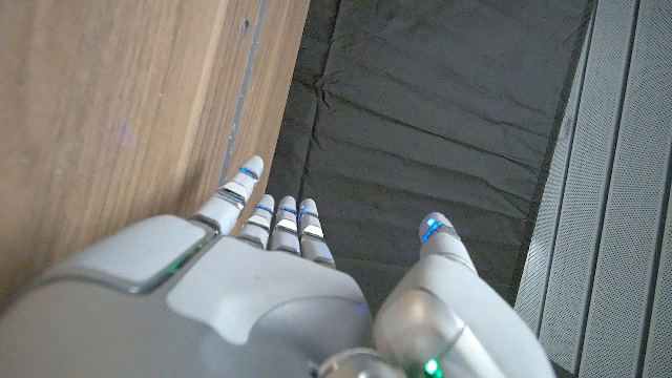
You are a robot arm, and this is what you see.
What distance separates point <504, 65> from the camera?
0.72 metres
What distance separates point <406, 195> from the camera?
0.68 metres
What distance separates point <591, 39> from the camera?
1.36 metres
